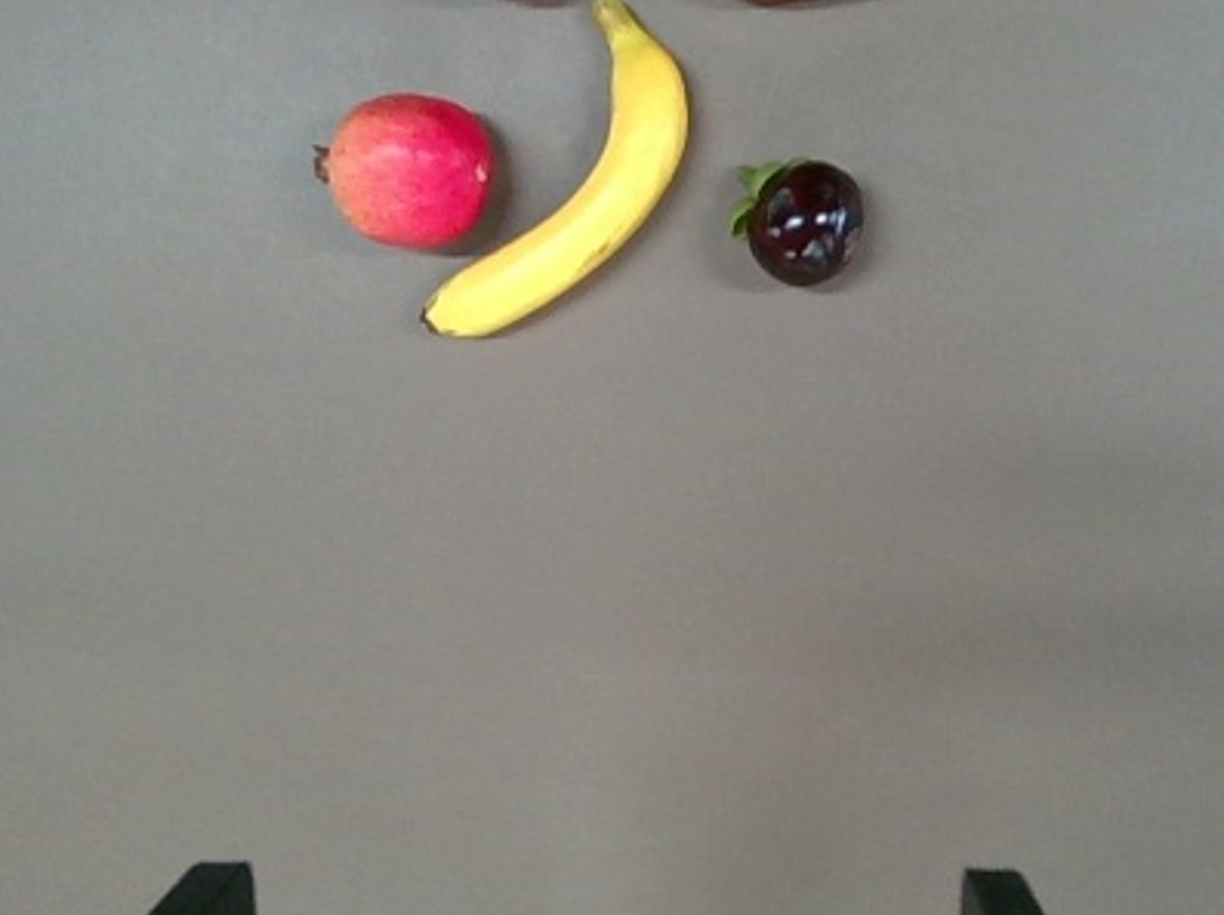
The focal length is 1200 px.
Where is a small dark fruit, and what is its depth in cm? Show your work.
Position in the image: (800, 217)
Edges: (735, 223), (861, 223)
Apparent span = 861 - 735 = 126 px
Physical span: about 6.3 cm
Depth = focal length * physical span / apparent span = 1200 * 6.3 / 126 = 60.0 cm
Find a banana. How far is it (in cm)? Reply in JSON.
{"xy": [510, 281], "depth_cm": 60.9}
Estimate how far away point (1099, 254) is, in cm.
62.3
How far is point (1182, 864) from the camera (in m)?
0.685
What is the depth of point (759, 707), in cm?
68.1
